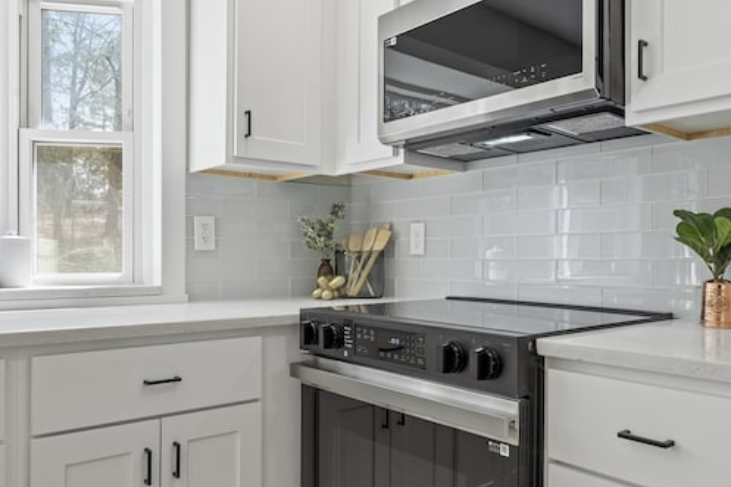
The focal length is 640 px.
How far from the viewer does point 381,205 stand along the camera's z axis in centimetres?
265

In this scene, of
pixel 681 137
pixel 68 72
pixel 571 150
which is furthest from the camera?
pixel 68 72

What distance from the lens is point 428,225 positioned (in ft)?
8.03

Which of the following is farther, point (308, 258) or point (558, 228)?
point (308, 258)

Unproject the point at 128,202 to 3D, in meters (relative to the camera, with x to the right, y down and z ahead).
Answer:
(-0.88, -0.15, 2.43)

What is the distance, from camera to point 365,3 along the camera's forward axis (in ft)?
7.43

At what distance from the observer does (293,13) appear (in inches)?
91.6

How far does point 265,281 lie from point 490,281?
93 cm

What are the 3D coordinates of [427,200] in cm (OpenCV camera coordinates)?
(24, -16, 246)

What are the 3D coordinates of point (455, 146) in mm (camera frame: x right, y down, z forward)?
(289, -312, 2050)

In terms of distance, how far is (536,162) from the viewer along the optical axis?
6.82ft

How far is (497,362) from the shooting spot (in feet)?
4.34

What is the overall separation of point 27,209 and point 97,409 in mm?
996

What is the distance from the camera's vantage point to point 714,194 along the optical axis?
65.2 inches

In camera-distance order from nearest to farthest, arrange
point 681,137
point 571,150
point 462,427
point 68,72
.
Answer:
point 462,427, point 681,137, point 571,150, point 68,72

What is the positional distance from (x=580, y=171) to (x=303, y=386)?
3.50 feet

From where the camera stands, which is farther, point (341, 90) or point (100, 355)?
point (341, 90)

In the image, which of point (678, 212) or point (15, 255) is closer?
point (678, 212)

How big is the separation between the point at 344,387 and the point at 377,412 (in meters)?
0.12

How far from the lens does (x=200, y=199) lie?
246 cm

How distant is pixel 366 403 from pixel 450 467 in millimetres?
320

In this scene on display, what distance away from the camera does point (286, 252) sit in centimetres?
267

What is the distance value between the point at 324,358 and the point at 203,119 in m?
1.03
